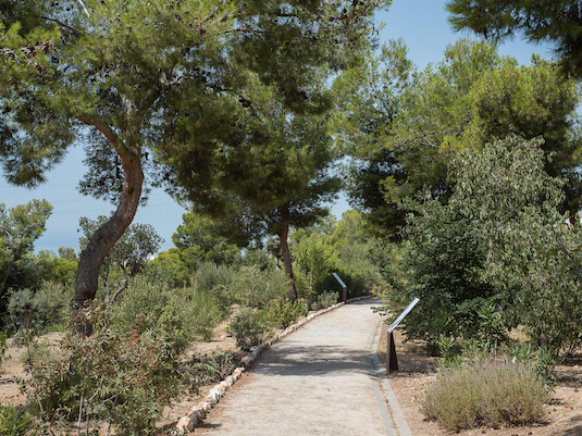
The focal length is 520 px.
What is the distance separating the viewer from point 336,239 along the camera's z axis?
74605 millimetres

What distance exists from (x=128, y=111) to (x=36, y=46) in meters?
2.55

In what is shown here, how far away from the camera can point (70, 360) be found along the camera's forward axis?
5.49 meters

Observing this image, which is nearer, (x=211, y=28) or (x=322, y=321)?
(x=211, y=28)

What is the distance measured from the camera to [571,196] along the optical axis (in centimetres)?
1789

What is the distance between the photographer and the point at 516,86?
16.2 metres

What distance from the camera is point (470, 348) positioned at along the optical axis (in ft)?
25.8

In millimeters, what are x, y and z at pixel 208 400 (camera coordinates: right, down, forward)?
(-1185, 2621, 7465)

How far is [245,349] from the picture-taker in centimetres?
1227

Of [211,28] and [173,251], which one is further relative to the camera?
[173,251]

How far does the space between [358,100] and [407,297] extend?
16645 mm

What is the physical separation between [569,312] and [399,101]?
64.7 feet

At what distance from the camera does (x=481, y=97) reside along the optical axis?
16575 mm

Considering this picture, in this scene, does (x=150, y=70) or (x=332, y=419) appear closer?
(x=332, y=419)

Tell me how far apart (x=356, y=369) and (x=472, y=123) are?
11097mm

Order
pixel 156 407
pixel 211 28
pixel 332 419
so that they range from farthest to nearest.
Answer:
pixel 211 28, pixel 332 419, pixel 156 407

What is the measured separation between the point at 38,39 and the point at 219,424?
21.0 ft

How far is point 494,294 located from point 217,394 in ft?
18.8

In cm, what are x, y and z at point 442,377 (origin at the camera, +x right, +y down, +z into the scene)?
(197, 208, 677)

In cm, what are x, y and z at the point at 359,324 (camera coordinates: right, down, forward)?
(233, 362, 1766)

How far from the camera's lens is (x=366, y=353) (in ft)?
40.1

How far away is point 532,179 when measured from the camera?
965 cm

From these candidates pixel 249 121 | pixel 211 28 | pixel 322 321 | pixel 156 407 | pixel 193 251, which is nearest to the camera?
pixel 156 407
